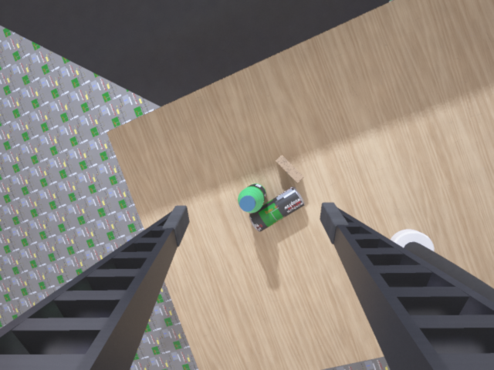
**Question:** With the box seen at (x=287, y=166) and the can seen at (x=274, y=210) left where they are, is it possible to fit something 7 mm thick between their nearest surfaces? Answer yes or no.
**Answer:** Yes

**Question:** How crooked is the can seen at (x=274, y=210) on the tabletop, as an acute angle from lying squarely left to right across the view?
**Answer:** 33°

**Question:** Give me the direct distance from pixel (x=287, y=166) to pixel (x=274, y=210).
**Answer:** 108 mm

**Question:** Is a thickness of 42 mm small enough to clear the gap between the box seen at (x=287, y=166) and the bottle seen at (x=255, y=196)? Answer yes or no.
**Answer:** Yes

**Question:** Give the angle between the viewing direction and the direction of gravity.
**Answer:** 9°

